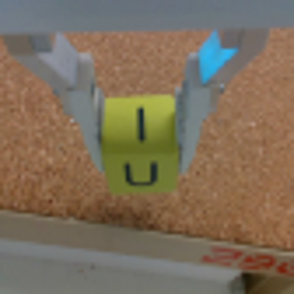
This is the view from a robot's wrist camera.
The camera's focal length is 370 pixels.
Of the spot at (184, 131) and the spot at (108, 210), the spot at (184, 131) is higher.
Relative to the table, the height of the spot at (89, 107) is 96 millimetres.
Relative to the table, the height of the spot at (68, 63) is 116 millimetres.
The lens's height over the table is 210 millimetres.
